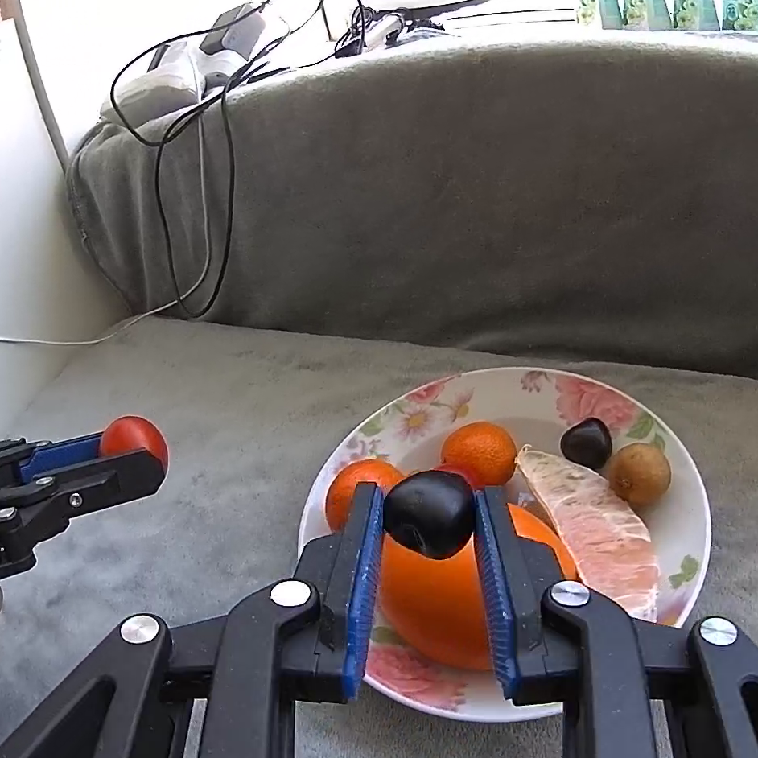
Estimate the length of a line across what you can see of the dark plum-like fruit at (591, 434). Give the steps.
Actual size ≈ 2.3 cm
Edges: (577, 464), (599, 419)
Apparent size = √((599 - 577)² + (464 - 419)²) = 50 px
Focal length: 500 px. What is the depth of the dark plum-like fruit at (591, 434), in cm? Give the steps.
Depth = focal length × actual size / apparent size = 500 × 2.3 / 50 = 23.0 cm
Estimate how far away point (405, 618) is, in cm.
16.0
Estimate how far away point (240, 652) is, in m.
0.062
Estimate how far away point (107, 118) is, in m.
0.383
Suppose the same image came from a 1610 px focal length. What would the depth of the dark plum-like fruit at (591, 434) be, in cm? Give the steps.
Depth = focal length × actual size / apparent size = 1610 × 2.3 / 50 = 74.1 cm
